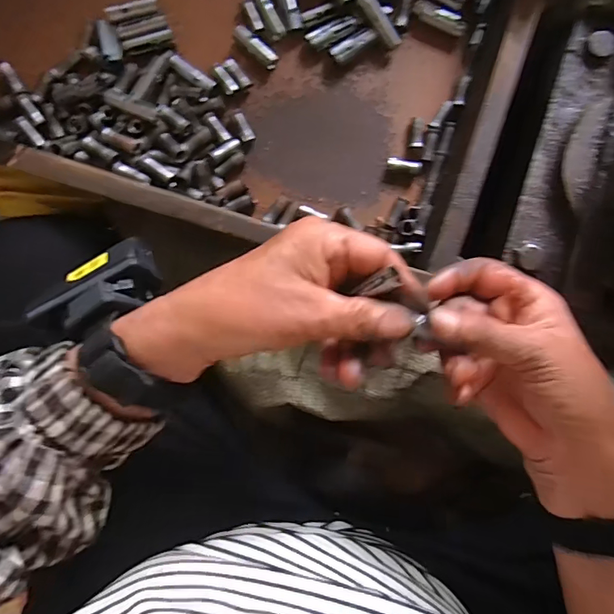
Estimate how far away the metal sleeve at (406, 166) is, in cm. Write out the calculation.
Edge pixels: (385, 163), (422, 170)
Physical size ≈ 3.0 cm
Apparent size = √((422 - 385)² + (170 - 163)²) = 38 px
Focal length ≈ 450 px
Depth = focal length · physical size / apparent size = 450 · 3.0 / 38 = 35.5 cm
